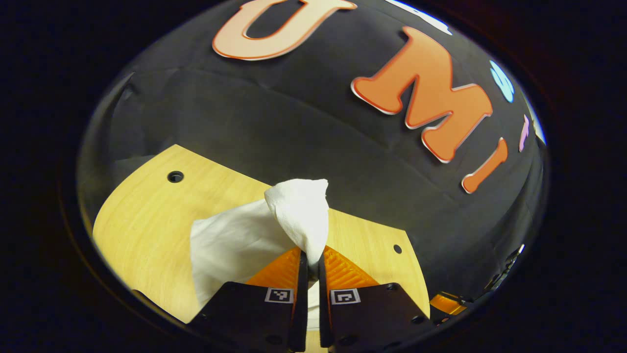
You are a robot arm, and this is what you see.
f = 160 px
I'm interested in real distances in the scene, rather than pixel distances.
distance between pixel [347, 98] and pixel [193, 256] - 20.0 inches
depth reading for pixel [201, 189] - 14.7 inches
pixel [188, 150] range from camera - 18.3 inches
camera depth of pixel [193, 238] - 9.8 inches
pixel [289, 228] distance to camera - 5.5 inches
